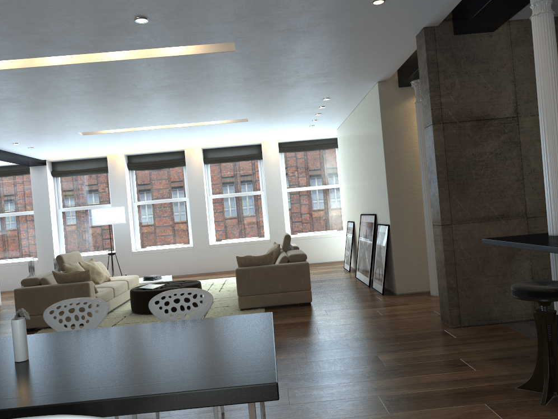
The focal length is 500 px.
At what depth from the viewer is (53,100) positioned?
647 centimetres

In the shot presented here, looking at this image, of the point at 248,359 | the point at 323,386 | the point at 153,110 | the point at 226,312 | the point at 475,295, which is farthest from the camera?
the point at 153,110

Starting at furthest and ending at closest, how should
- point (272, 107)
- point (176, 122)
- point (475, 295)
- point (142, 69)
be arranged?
point (176, 122), point (272, 107), point (142, 69), point (475, 295)

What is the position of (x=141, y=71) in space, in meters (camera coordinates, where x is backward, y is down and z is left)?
(-5.59, -1.54, 1.54)

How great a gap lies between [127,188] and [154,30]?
7981 millimetres

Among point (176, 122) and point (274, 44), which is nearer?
point (274, 44)

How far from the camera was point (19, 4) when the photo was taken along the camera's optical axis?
12.2ft

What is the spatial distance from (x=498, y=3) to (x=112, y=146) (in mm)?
8275

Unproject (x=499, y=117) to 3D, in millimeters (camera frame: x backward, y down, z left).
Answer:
(-4977, -910, -2198)

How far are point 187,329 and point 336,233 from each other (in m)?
9.59

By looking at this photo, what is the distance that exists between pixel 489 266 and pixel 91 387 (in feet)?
13.8

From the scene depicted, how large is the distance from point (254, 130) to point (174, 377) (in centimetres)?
868

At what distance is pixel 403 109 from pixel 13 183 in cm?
972

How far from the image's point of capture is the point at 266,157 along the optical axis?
12.0 metres

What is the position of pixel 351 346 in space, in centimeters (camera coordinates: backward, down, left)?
(-463, 127, -68)

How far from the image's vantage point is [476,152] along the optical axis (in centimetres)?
497

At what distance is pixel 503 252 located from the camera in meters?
4.96

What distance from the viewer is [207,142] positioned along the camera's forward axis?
11140mm

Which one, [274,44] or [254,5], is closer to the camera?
[254,5]

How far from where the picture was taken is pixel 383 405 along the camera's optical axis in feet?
10.5

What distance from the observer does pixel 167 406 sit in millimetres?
1639

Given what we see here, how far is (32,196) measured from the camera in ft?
38.7

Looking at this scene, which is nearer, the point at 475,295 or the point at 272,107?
the point at 475,295
